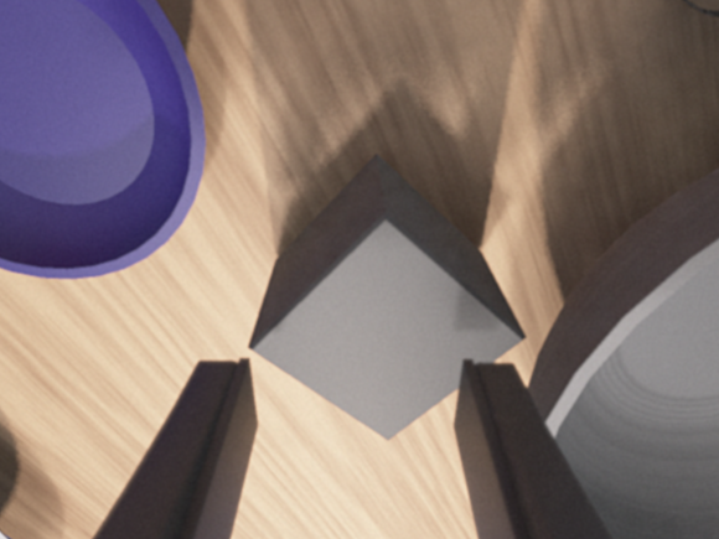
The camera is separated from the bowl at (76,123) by 11 cm.
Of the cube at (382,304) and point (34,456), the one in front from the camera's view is the cube at (382,304).
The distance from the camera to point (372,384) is 10 cm.
